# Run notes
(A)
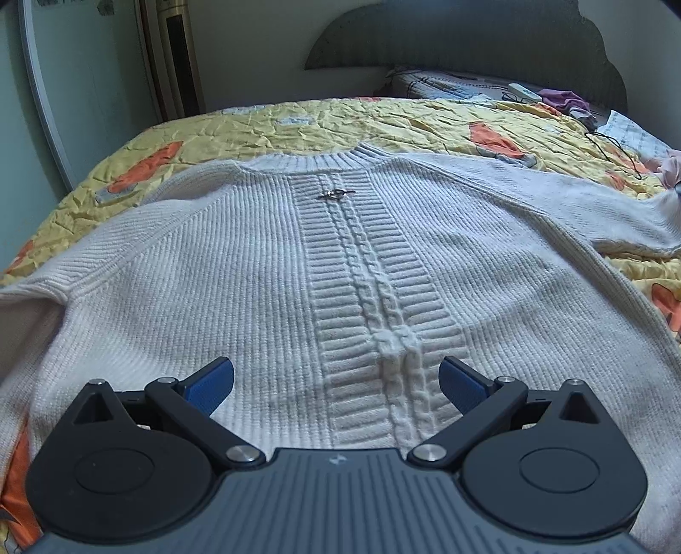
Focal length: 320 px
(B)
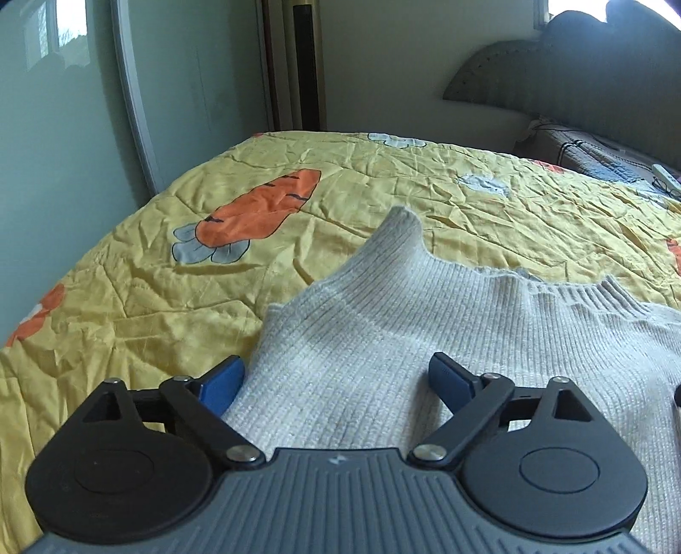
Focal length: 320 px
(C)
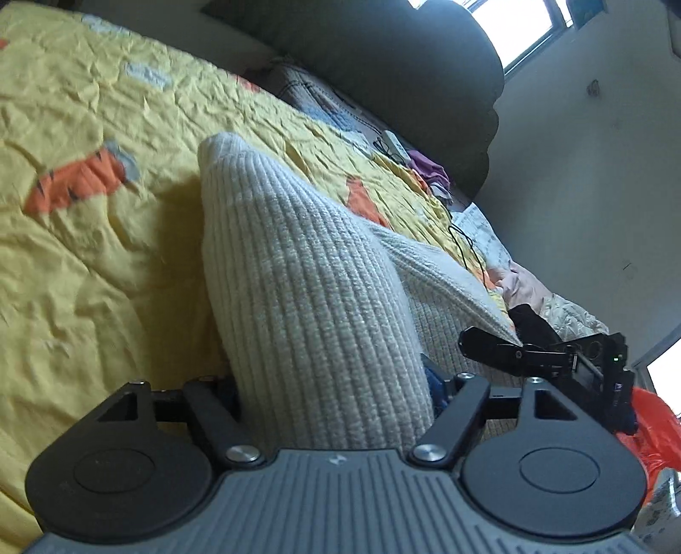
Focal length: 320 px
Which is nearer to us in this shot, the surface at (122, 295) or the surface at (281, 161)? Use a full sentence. Out of the surface at (122, 295) and the surface at (281, 161), closest to the camera is the surface at (122, 295).
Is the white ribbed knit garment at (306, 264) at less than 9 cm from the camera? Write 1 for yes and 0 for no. 0
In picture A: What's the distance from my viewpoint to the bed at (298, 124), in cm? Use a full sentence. Along the camera's viewing axis, the bed at (298, 124) is 51.6 cm out.
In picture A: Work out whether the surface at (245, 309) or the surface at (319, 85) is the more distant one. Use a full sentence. Measured from the camera, the farther of the surface at (245, 309) and the surface at (319, 85) is the surface at (319, 85).
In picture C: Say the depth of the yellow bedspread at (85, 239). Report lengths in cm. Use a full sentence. The estimated depth of the yellow bedspread at (85, 239) from the camera is 13.2 cm.
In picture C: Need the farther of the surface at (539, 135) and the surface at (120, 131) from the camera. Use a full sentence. When the surface at (539, 135) and the surface at (120, 131) are compared by camera distance, the farther is the surface at (539, 135).
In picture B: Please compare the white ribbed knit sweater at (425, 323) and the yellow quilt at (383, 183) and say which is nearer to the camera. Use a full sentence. Between the white ribbed knit sweater at (425, 323) and the yellow quilt at (383, 183), the one that comes first in depth is the white ribbed knit sweater.
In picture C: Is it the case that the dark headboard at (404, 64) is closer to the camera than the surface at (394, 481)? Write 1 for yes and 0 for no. 0
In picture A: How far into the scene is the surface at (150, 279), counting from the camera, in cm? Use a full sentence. The distance from the camera to the surface at (150, 279) comes out to 22.4 cm.
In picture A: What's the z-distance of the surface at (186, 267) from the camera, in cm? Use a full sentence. The estimated depth of the surface at (186, 267) from the camera is 24.2 cm.
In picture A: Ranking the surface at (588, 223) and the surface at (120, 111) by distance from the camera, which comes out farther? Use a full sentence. Comparing the surface at (120, 111) and the surface at (588, 223), the more distant object is the surface at (120, 111).
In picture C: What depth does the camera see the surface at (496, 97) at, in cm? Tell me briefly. The surface at (496, 97) is at a depth of 149.2 cm.
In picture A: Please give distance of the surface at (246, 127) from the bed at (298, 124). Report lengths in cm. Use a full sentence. The distance from the surface at (246, 127) to the bed at (298, 124) is 10.4 cm.
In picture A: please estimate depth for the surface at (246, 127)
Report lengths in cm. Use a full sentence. The surface at (246, 127) lies at roughly 53.2 cm from the camera.
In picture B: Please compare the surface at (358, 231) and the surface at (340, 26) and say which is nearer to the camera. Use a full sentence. For the surface at (358, 231) versus the surface at (340, 26), closer to the camera is the surface at (358, 231).
